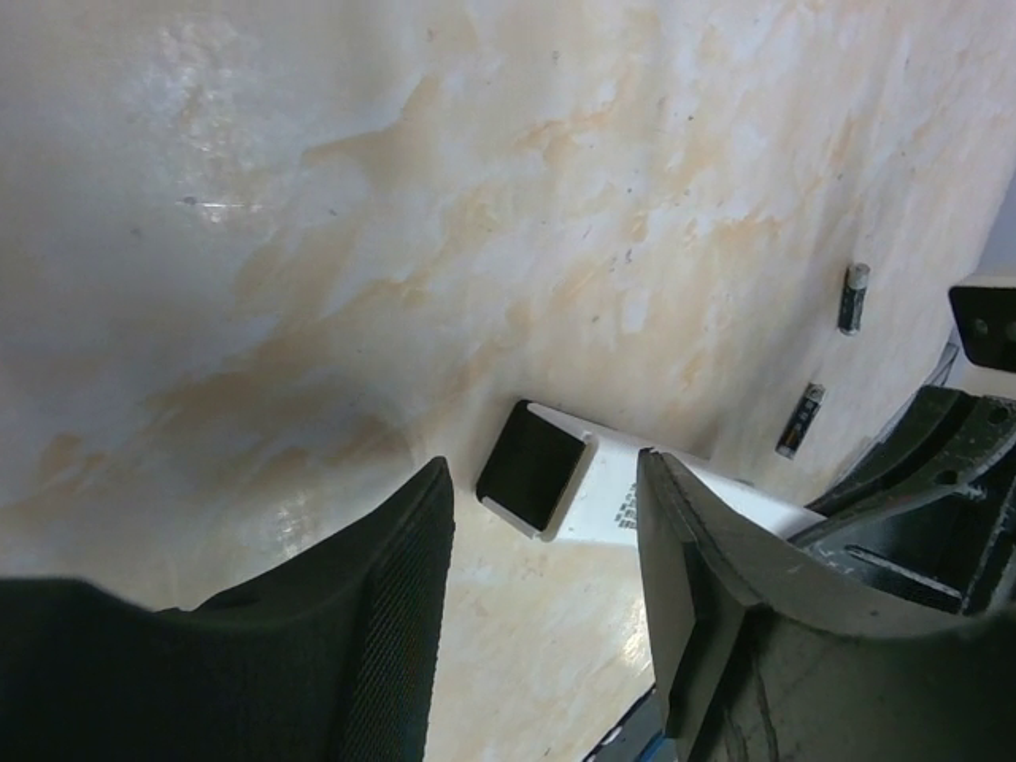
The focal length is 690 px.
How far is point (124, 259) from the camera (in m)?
0.093
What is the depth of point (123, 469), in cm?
10.5
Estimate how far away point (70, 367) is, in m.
0.093
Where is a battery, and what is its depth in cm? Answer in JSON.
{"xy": [807, 408], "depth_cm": 36.6}
